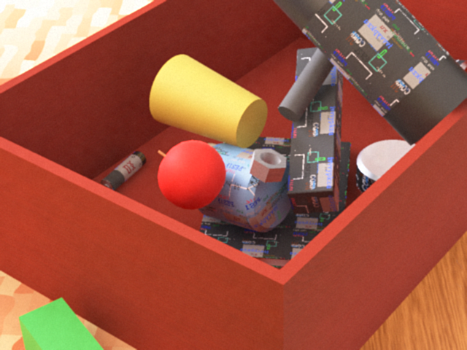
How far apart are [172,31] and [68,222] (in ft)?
1.169

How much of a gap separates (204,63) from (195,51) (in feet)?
0.092

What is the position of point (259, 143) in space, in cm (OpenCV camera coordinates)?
(3.1, -3.7, 117.6)

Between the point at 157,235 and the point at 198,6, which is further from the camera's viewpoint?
the point at 198,6

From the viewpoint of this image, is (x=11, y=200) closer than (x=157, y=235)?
No

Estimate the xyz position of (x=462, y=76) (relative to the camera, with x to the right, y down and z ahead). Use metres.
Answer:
(0.218, -0.094, 0.946)

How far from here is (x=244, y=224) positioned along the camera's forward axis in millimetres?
1001

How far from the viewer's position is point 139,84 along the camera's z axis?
1155mm

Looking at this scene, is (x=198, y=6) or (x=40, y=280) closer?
(x=40, y=280)

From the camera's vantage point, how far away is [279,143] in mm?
1175

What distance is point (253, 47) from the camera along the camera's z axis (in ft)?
4.342

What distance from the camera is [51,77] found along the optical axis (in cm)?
103.4

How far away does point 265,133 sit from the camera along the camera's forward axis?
47.81 inches

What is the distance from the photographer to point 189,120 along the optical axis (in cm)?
102.7

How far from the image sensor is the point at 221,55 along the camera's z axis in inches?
49.99

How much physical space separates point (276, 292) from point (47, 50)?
0.763m

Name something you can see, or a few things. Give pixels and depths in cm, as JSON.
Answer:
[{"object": "nut", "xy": [268, 165], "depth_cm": 95.2}, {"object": "battery", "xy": [124, 170], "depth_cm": 113.1}]

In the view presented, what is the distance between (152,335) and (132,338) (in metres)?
0.033
